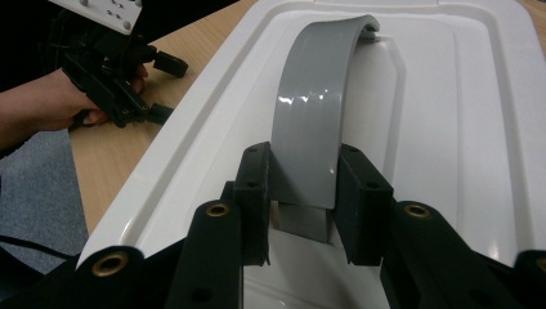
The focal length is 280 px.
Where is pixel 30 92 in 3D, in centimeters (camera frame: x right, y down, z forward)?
(-25.5, -6.5, 29.3)

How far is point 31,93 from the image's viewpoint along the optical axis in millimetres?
293

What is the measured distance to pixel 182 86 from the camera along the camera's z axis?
37.5cm

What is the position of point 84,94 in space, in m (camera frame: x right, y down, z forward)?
(-0.199, -0.063, 0.293)

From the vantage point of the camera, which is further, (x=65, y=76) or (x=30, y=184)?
(x=30, y=184)

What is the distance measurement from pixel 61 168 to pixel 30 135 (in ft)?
3.639

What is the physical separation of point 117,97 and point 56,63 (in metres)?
0.086

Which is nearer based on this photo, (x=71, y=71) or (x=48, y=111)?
(x=71, y=71)

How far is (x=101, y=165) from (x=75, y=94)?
0.263ft

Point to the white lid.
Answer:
[465, 129]

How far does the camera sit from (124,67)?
1.032ft

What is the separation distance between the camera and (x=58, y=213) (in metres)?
1.088

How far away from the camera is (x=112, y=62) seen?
28.7 cm

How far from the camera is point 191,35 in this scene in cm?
44.9

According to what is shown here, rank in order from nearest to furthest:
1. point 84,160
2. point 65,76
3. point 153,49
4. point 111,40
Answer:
point 111,40 < point 65,76 < point 84,160 < point 153,49

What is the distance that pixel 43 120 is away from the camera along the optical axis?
1.012ft

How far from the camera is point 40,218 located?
42.72 inches

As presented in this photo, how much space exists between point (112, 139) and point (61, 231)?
0.970 m

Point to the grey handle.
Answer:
(316,108)
